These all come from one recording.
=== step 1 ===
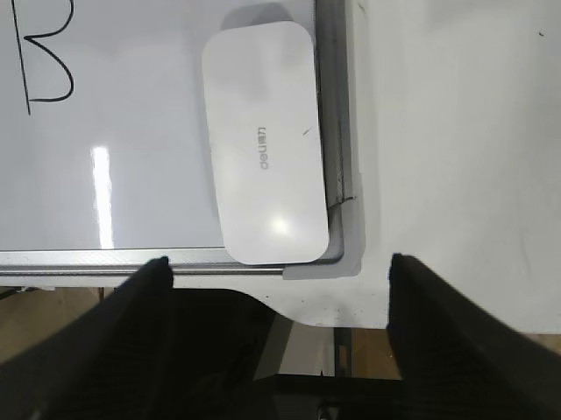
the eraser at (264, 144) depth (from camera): 9.5 inches
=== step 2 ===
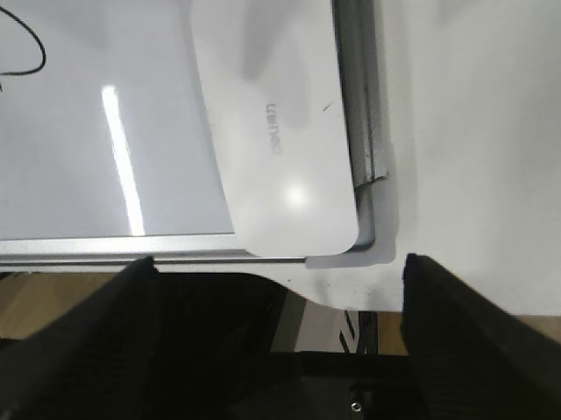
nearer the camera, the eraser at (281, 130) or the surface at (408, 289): the surface at (408, 289)
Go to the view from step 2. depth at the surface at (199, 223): 10.2 inches
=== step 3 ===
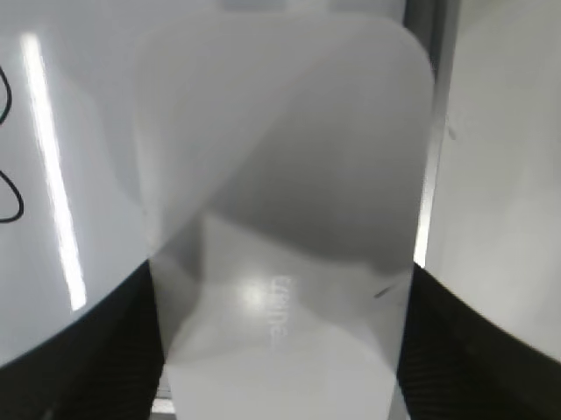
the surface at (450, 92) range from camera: 6.7 inches
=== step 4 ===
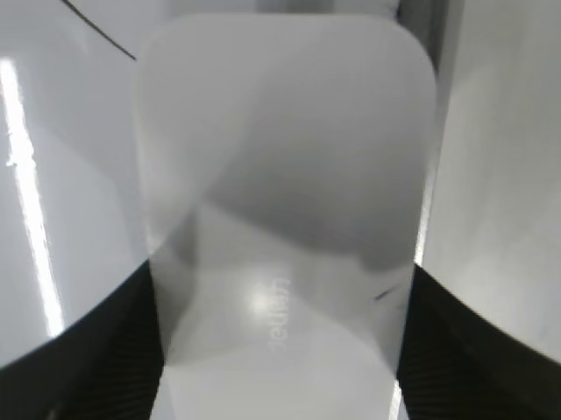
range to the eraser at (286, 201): 3.9 inches
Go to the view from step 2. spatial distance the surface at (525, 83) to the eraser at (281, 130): 4.8 inches
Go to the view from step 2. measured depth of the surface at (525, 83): 8.3 inches
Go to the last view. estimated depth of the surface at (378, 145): 3.7 inches
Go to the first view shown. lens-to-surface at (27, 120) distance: 11.9 inches
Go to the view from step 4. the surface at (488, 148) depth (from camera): 5.8 inches
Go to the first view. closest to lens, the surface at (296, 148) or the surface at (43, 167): the surface at (296, 148)
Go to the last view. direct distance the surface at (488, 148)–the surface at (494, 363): 3.7 inches
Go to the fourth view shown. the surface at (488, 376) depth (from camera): 2.6 inches
